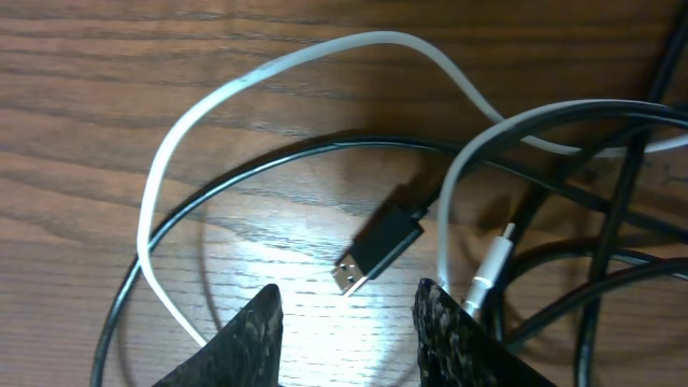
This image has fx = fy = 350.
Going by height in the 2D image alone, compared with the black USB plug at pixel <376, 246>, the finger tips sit lower.
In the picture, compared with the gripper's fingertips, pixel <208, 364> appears lower.
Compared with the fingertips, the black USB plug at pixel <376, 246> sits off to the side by 13 mm right.
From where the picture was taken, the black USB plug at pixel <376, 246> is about 130 mm away.
